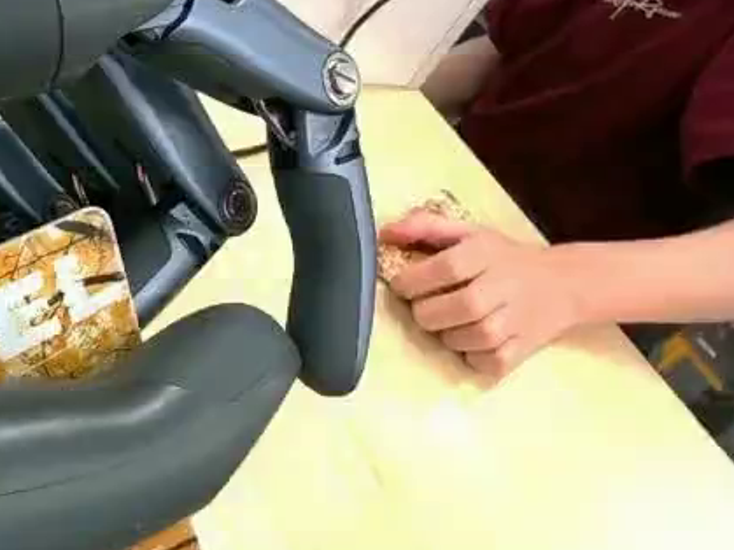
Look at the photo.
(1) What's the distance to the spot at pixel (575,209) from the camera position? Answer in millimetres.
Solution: It's 700 millimetres away.
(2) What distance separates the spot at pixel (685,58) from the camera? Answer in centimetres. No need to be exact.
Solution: 59 centimetres or so.
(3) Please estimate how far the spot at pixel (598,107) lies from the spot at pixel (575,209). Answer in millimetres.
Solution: Looks like 97 millimetres.
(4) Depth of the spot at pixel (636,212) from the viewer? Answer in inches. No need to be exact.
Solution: It's roughly 26 inches from the lens.
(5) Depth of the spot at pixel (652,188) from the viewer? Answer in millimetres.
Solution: 647 millimetres from the camera.
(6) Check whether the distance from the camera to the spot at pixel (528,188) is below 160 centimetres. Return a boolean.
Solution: True
